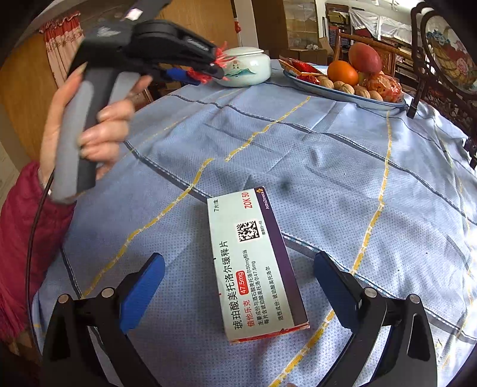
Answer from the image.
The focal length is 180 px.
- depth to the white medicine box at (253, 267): 10 centimetres.
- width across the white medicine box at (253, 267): 4 centimetres.
